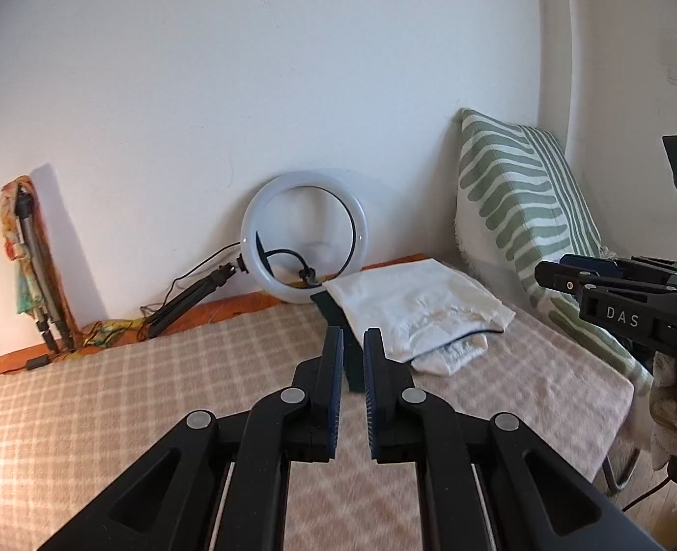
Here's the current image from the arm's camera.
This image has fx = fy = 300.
The spot at pixel column 486, row 406 sits 36 cm from the camera.
The spot at pixel column 455, row 45 sits 57 cm from the camera.
The spot at pixel column 149, row 267 sits 49 cm from the camera.
The spot at pixel column 382, row 119 sits 59 cm from the camera.
The spot at pixel column 244, row 218 sits 52 cm from the camera.
The spot at pixel column 377, row 360 sits 11 cm from the camera.
The spot at pixel column 255, row 455 appears at a camera distance of 6 cm.
The spot at pixel column 486, row 406 and the spot at pixel column 377, row 360 are 36 cm apart.
